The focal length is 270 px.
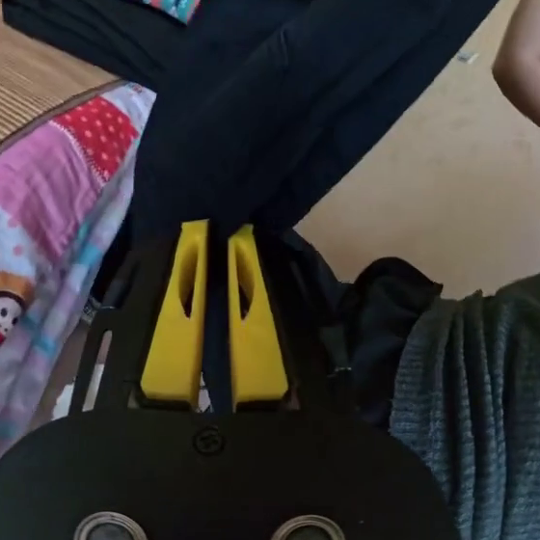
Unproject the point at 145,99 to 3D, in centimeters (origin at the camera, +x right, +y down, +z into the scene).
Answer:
(-16.6, -23.1, 29.5)

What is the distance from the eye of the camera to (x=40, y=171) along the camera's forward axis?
0.517 ft

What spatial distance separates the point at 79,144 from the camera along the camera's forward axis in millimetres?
194

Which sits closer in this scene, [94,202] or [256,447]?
[256,447]

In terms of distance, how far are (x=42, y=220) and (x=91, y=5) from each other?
37.8cm

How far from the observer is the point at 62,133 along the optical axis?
7.11 inches

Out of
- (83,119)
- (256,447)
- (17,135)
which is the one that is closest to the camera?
(256,447)

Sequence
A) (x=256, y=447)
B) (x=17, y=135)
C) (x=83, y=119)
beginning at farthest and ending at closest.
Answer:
(x=83, y=119) > (x=17, y=135) > (x=256, y=447)

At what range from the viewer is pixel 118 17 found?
0.25m

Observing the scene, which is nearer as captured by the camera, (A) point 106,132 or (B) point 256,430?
(B) point 256,430

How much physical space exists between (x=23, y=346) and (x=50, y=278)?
5.8 cm

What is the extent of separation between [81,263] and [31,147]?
0.381ft

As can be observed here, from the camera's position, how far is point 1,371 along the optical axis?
4.58 inches

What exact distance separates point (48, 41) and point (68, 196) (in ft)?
0.93

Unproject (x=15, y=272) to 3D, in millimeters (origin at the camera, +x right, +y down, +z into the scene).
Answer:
(-172, 9, 133)

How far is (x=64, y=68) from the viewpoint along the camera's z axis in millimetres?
213

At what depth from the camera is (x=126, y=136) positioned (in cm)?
25.4

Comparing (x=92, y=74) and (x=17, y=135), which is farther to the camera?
(x=92, y=74)

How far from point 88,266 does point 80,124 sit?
5.72 inches

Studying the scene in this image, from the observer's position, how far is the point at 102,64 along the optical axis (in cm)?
26.2

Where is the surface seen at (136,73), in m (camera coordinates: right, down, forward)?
(-0.187, -0.284, 0.294)

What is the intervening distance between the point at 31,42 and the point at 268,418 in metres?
0.47

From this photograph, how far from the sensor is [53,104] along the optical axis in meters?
0.18
